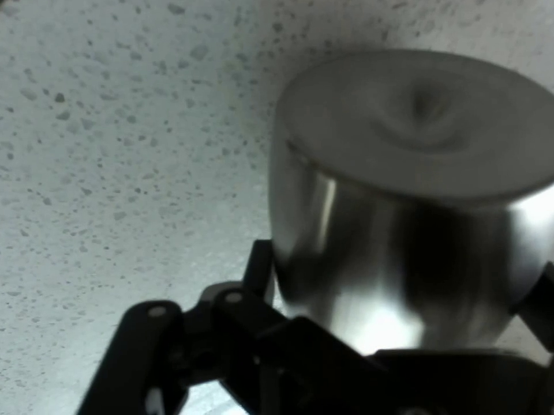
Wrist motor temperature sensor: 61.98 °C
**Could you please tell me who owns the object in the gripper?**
I'm sorry, but I can't tell who owns it from the photo.

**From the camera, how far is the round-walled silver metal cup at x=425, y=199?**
The round-walled silver metal cup at x=425, y=199 sits about 92 millimeters away.

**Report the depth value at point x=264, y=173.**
Roughly 174 millimeters from the viewpoint.

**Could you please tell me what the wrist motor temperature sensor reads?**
The wrist motor temperature sensor reads 61.98 °C.

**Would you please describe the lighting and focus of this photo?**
Dim and somewhat blurry, with bright reflections

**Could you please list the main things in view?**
Shiny metal object, black gripper, speckled surface

